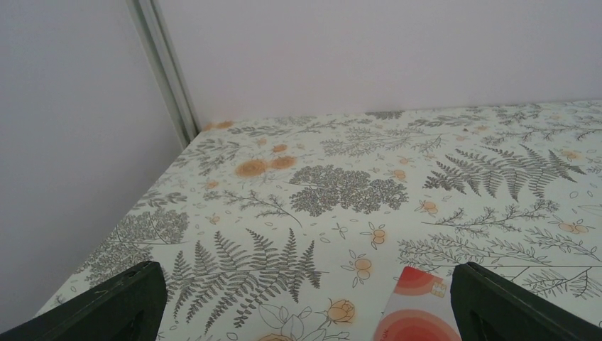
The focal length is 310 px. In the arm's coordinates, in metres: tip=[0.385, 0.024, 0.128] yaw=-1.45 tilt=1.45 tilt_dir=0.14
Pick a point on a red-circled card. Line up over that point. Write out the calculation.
Red-circled card: pixel (417, 320)
Where the gripper would land: below the picture
Error right in the picture ≈ 0.058 m
Error up in the picture ≈ 0.057 m
Picture right, in the arm's axes = (cos(yaw), sin(yaw)) = (cos(-1.45), sin(-1.45)) = (0.121, -0.993)
Picture up, in the arm's axes = (-sin(yaw), cos(yaw)) = (0.993, 0.121)
Move = error right · picture right + error up · picture up = 0.058 · (0.121, -0.993) + 0.057 · (0.993, 0.121) = (0.064, -0.051) m
New position = tip + move = (0.385, 0.024) + (0.064, -0.051) = (0.449, -0.027) m
Distance to move = √(0.064² + (-0.051)²) = 0.082 m
Lined up to begin with (within 0.02 m)? 0.082 ≥ 0.02, so no
